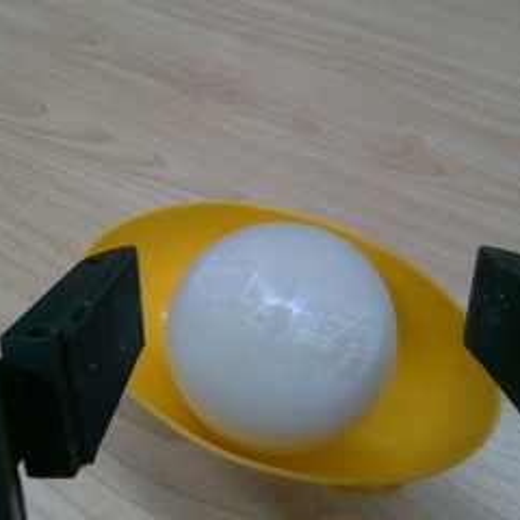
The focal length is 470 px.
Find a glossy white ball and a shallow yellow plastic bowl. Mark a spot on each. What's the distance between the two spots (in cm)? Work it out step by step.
Glossy white ball: pixel (284, 321), depth ≈ 12.4 cm
Shallow yellow plastic bowl: pixel (423, 427), depth ≈ 13.5 cm
Difference in the image plane ≈ 5.1 cm
Depth difference = 13.5 - 12.4 = 1.1 cm
Distance = √(difference in the image plane² + depth difference²) = √(5.1² + 1.1²) = 5.2 cm
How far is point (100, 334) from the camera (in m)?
0.08
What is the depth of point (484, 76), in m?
0.27
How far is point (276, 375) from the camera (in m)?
0.12
